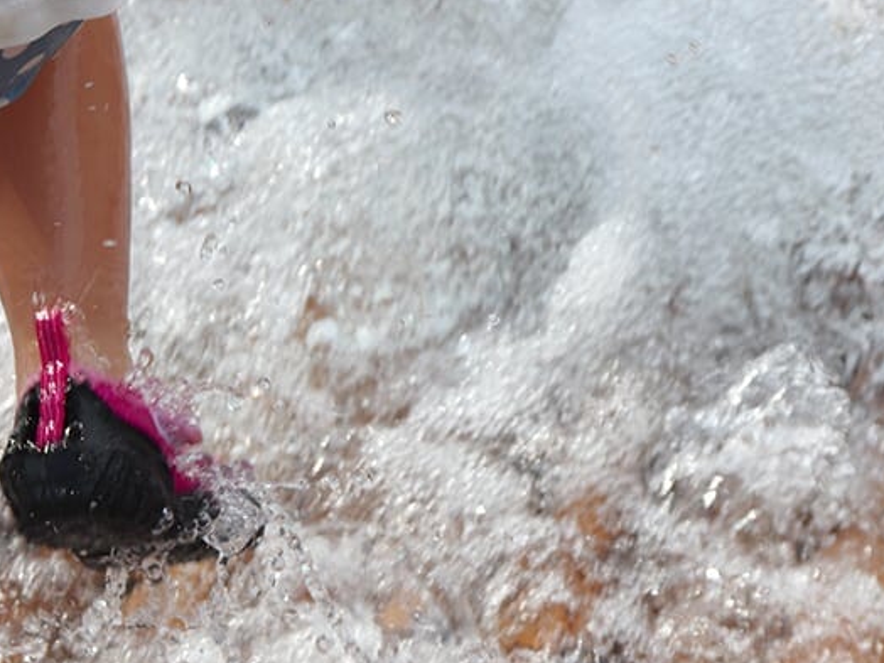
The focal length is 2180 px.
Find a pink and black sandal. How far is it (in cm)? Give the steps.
Pixel: (102, 464)
Edges: (31, 385), (188, 557)
Span in the image = √((188 − 31)² + (557 − 385)²) = 233 px
Actual span ≈ 10.0 cm
Depth = focal length × actual span ÷ span in the image = 2180 × 10.0 ÷ 233 = 93.6 cm
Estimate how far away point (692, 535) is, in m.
1.122
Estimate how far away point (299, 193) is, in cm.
136.1
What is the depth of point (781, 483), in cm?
113.5
